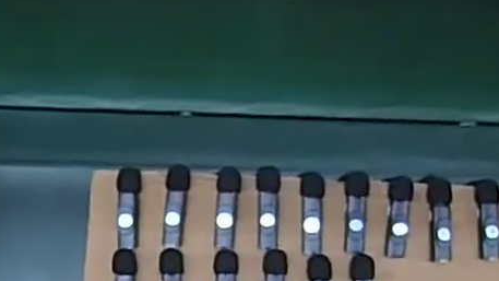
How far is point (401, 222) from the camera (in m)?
0.619
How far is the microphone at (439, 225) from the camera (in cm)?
63.0
